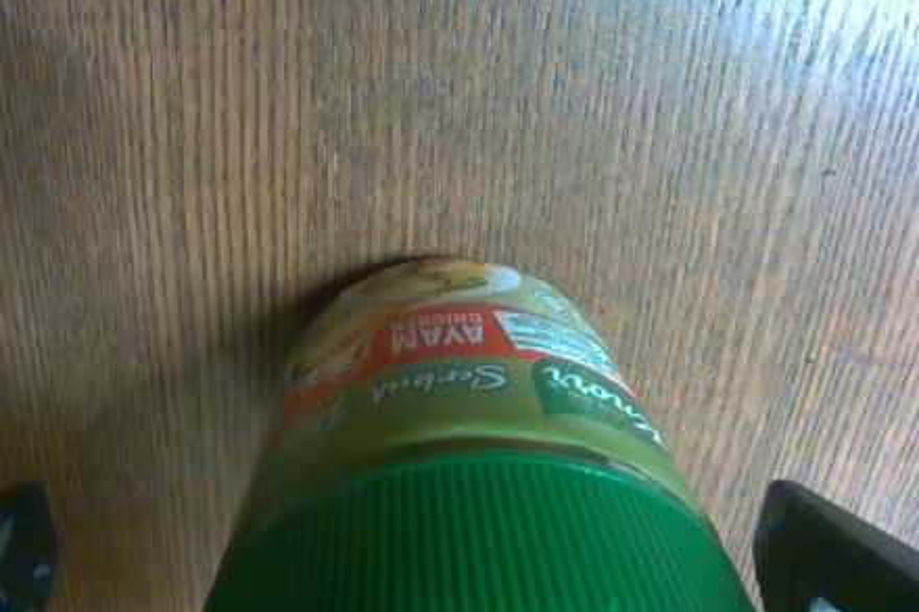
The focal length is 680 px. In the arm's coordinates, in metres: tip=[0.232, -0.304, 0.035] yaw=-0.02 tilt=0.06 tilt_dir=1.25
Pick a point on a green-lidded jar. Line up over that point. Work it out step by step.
Green-lidded jar: at (460, 366)
Spot straight below the gripper: (408, 360)
Gap right in the image: about 0.005 m
Gap up in the image: about 0.025 m
Image right, in the arm's axes = (cos(yaw), sin(yaw)) = (cos(-0.02), sin(-0.02)) = (1.000, -0.020)
Image up, in the arm's axes = (-sin(yaw), cos(yaw)) = (0.020, 1.000)
Move = gap right * image right + gap up * image up = 0.005 * (1.000, -0.020) + 0.025 * (0.020, 1.000) = (0.005, 0.025) m
Target = tip + move = (0.232, -0.304) + (0.005, 0.025) = (0.237, -0.279) m
Distance to move = sqrt(0.005^2 + 0.025^2) = 0.025 m
Lined up to begin with (within 0.02 m)? 0.025 >= 0.02, so no
